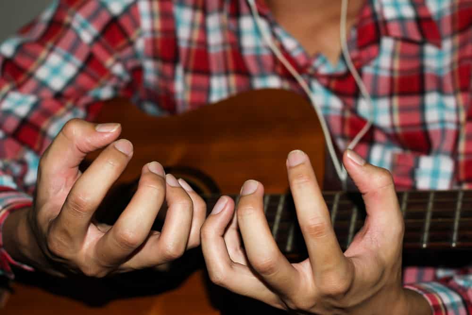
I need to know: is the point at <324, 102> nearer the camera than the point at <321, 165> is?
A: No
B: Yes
A
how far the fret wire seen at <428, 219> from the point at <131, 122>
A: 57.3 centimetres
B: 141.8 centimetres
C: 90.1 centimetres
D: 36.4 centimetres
D
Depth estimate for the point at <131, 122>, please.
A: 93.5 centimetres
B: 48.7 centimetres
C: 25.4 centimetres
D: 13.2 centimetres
A
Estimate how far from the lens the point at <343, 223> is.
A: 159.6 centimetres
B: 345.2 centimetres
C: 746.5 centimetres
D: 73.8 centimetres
D
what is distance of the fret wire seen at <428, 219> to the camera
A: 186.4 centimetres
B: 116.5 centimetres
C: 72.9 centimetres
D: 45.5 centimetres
C
